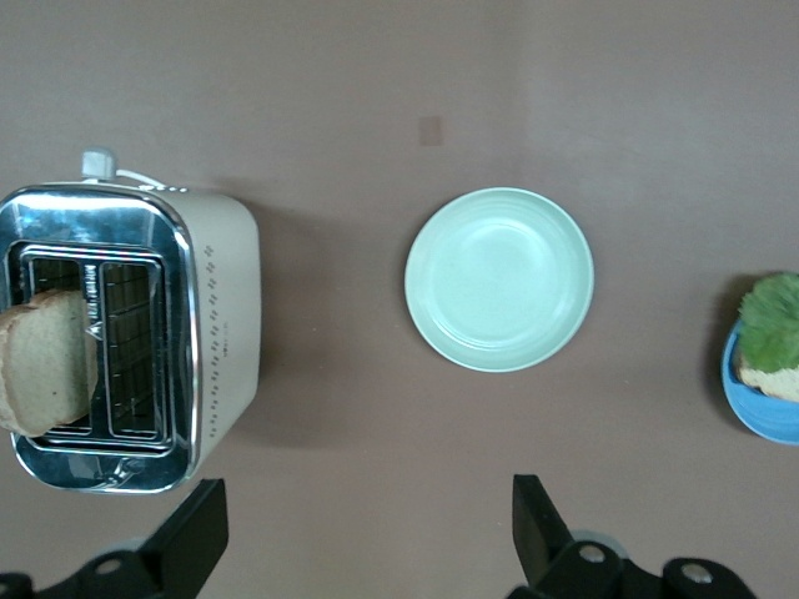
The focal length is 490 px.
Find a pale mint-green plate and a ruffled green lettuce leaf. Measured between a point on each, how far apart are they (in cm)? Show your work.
Pale mint-green plate: pixel (501, 265), depth ≈ 52.6 cm
Ruffled green lettuce leaf: pixel (769, 306), depth ≈ 50.8 cm
Difference in the image plane ≈ 28.6 cm
Depth difference = 52.6 - 50.8 = 1.8 cm
Distance = √(difference in the image plane² + depth difference²) = √(28.6² + 1.8²) = 28.7 cm
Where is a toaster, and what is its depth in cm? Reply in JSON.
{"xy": [159, 256], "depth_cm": 35.2}
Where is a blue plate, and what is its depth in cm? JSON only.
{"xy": [772, 417], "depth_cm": 55.5}
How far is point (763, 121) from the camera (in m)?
0.50
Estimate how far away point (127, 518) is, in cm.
60.1
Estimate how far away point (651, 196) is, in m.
0.52
